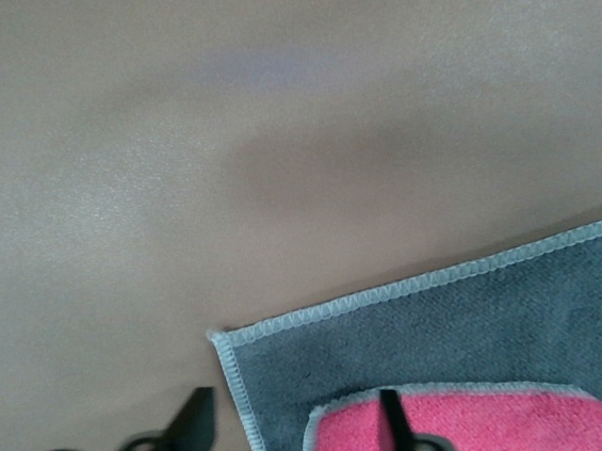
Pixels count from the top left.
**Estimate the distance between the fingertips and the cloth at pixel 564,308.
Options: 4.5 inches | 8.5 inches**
4.5 inches

